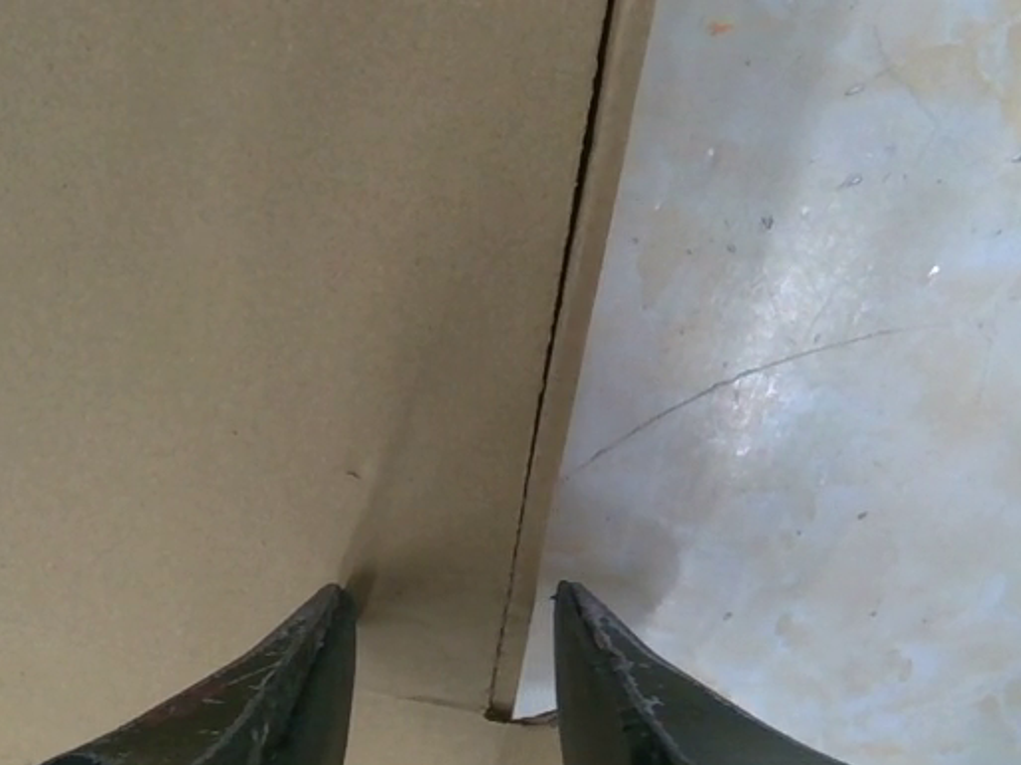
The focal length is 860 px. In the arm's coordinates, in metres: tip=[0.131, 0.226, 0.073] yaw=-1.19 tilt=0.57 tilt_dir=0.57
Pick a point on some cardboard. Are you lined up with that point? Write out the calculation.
Cardboard: pixel (100, 263)
Spot straight below the gripper: (459, 586)
Gap right in the image: about -0.058 m
Gap up in the image: about 0.056 m
Image right, in the arm's axes = (cos(yaw), sin(yaw)) = (cos(-1.19), sin(-1.19)) = (0.372, -0.928)
Image up, in the arm's axes = (-sin(yaw), cos(yaw)) = (0.928, 0.372)
Move = gap right * image right + gap up * image up = -0.058 * (0.372, -0.928) + 0.056 * (0.928, 0.372) = (0.030, 0.075) m
Target = tip + move = (0.131, 0.226) + (0.030, 0.075) = (0.161, 0.301) m
Distance to move = sqrt(0.030^2 + 0.075^2) = 0.081 m
Lined up (within 0.02 m)? 0.081 >= 0.02, so no
